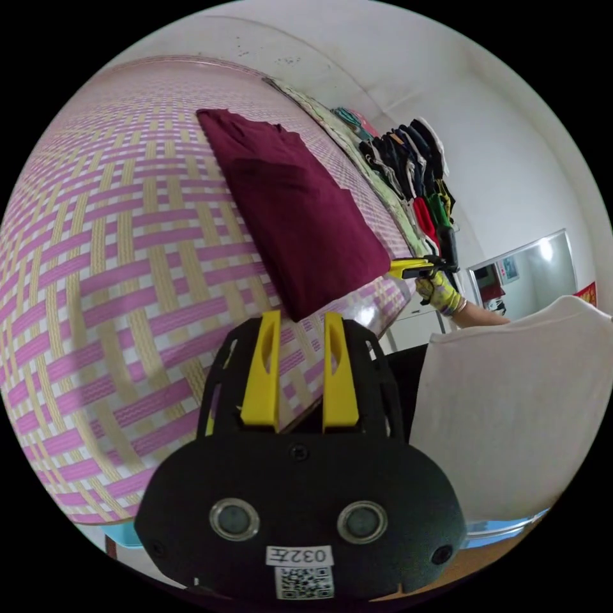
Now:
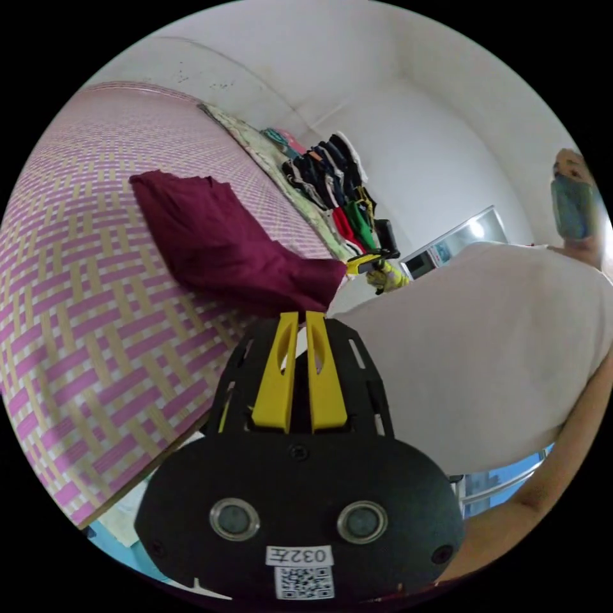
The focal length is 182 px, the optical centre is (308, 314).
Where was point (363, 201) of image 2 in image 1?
[442, 196]
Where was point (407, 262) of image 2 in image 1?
[475, 270]
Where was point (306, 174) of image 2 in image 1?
[386, 156]
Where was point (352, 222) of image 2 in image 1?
[435, 217]
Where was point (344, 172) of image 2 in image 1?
[427, 161]
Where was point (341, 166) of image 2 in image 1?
[424, 153]
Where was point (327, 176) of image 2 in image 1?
[409, 162]
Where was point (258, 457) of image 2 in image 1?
on the gripper
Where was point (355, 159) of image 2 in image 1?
[440, 149]
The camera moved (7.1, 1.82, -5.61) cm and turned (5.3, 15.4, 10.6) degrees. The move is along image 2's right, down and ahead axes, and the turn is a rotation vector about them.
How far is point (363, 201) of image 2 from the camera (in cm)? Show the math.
In image 1: (442, 196)
Lens distortion: too large to triangulate
Depth by eye ≈ 125.0 cm
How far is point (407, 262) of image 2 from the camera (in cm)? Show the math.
In image 1: (475, 270)
Lens distortion: too large to triangulate
Depth by eye ≈ 185.7 cm
